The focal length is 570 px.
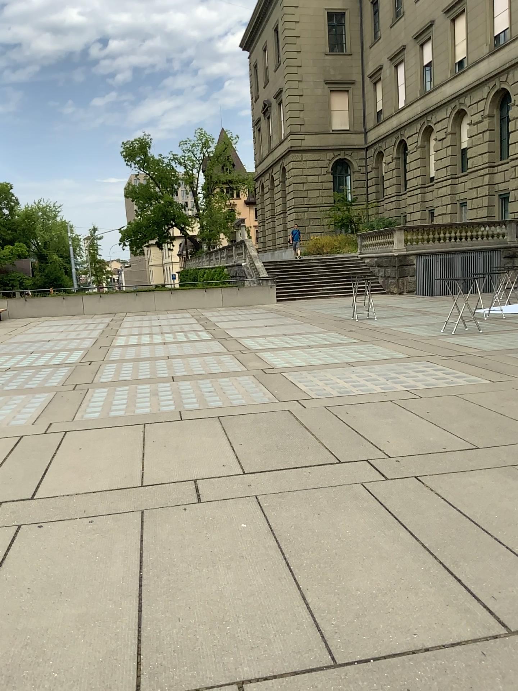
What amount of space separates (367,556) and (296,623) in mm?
674

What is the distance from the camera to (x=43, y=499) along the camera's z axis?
3873 mm

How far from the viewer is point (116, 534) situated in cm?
335

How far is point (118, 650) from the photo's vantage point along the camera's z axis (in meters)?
2.32

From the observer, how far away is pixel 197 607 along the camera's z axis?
102 inches

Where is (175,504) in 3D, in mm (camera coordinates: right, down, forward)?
(-550, 1046, 3727)

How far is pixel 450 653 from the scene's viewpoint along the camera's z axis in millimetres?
2230

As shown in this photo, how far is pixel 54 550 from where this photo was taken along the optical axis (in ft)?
10.4

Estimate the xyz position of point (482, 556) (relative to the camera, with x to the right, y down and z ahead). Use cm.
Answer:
(114, 108, 293)

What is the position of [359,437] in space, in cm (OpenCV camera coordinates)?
(85, 81, 494)

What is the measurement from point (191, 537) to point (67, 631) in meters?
0.93

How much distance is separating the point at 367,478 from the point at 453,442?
3.43 ft

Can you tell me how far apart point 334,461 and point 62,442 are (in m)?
2.36

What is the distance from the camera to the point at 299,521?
342cm

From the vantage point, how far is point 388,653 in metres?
2.23

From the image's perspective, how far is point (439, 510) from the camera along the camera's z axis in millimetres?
3486
